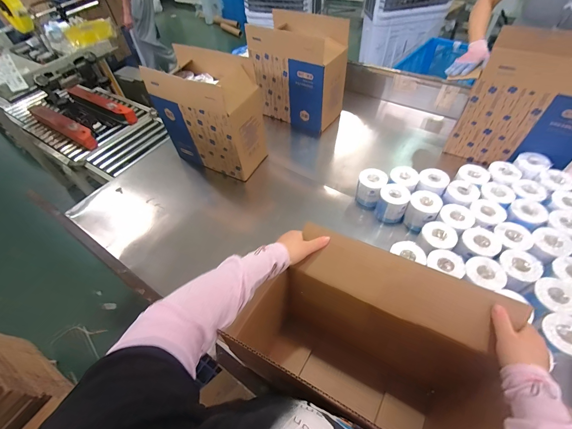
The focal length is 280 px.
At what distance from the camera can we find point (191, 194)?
1345 mm

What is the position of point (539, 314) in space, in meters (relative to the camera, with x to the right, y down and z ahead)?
(0.656, 0.261, 0.731)

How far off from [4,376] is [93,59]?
1.75 m

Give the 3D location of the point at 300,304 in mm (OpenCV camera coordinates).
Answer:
(42, 268, 815)

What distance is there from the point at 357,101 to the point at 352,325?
1479 millimetres

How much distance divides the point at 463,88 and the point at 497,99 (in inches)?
14.01

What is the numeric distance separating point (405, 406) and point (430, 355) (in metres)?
0.14

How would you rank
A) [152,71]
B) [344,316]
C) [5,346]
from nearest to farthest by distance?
[344,316] → [152,71] → [5,346]

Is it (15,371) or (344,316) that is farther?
(15,371)

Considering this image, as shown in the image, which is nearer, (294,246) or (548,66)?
(294,246)

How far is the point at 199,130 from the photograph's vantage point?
43.24 inches

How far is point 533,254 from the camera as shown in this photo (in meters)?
0.83

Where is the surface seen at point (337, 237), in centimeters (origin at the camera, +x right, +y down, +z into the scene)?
(10.4, 4.8, 56.2)

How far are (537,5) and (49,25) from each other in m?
2.73

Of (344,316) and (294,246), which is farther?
(344,316)

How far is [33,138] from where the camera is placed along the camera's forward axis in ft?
6.59

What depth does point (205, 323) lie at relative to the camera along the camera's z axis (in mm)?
384

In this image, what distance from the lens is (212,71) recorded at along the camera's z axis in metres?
1.19

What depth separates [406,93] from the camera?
149.2cm

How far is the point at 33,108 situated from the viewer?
1.89 m

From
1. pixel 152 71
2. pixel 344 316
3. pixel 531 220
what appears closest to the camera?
pixel 344 316

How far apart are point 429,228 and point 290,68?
2.980 ft

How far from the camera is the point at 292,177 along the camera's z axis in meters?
1.36
